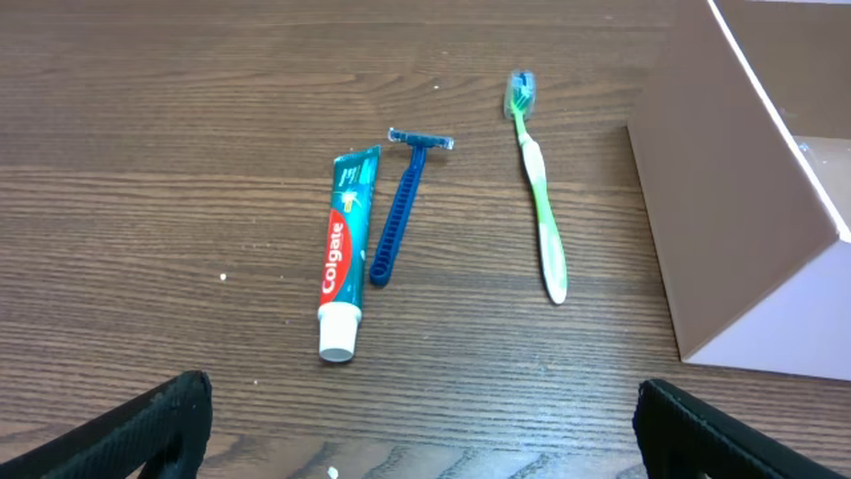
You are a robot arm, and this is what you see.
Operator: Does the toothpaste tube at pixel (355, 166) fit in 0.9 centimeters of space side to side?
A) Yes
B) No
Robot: B) No
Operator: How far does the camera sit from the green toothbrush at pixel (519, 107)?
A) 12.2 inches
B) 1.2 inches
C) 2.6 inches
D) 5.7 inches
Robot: A) 12.2 inches
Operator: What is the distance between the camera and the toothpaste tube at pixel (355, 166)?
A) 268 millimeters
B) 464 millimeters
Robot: A) 268 millimeters
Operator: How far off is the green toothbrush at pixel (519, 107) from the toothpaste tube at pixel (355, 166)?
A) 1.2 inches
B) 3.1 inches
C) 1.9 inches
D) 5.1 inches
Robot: D) 5.1 inches
